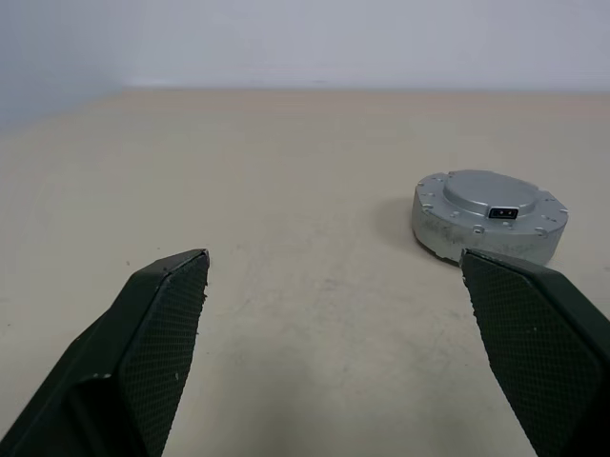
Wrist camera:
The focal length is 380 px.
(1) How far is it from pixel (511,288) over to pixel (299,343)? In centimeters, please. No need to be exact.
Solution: 12 centimeters
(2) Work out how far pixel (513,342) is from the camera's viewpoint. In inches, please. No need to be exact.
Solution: 3 inches
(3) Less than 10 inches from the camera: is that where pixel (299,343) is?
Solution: yes
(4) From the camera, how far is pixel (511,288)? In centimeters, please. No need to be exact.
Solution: 8 centimeters
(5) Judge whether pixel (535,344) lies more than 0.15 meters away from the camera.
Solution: no
